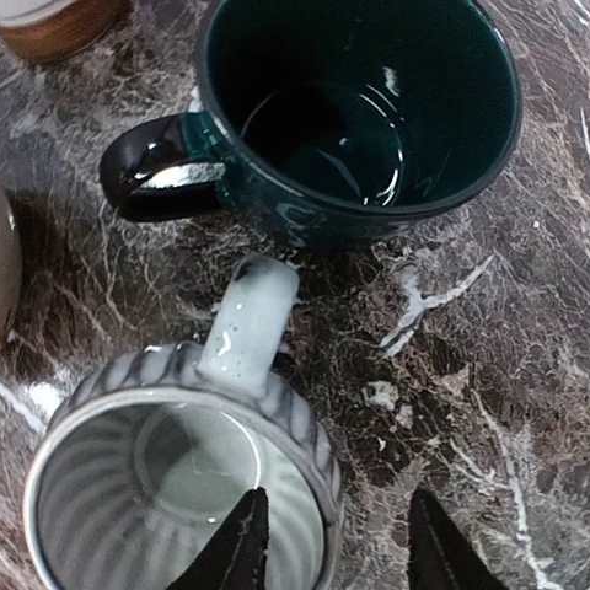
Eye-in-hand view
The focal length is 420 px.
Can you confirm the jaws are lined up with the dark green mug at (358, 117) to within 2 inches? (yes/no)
No.
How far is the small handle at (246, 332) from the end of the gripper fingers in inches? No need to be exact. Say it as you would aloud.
Two inches.
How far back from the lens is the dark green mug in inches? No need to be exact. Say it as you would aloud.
Seven inches.
